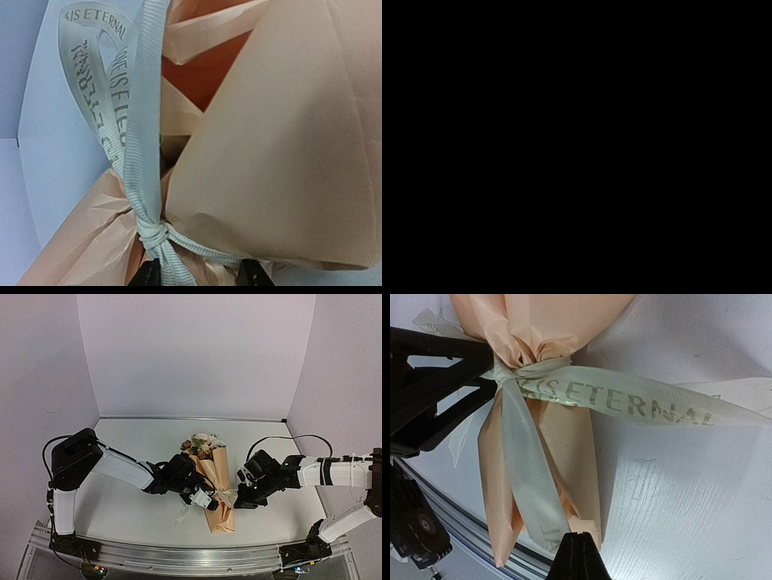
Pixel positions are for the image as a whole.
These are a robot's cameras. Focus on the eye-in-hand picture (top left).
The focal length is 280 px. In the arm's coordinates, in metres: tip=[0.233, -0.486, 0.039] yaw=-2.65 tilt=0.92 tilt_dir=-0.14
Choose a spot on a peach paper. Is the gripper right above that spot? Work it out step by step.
Peach paper: at (319, 99)
Going straight down, the gripper lands at: (204, 270)
Offset right in the image ~ 0.042 m
Offset up in the image ~ 0.057 m
Image right, in the arm's axes = (cos(yaw), sin(yaw)) = (cos(-2.65), sin(-2.65)) = (-0.882, -0.472)
Image up, in the arm's axes = (-sin(yaw), cos(yaw)) = (0.472, -0.882)
Move = offset right * image right + offset up * image up = 0.042 * (-0.882, -0.472) + 0.057 * (0.472, -0.882) = (-0.010, -0.070) m
New position = tip + move = (0.233, -0.486) + (-0.010, -0.070) = (0.223, -0.556) m
Length of the move = sqrt((-0.010)**2 + (-0.070)**2) = 0.071 m
Lined up (within 0.02 m)? 0.071 >= 0.02, so no
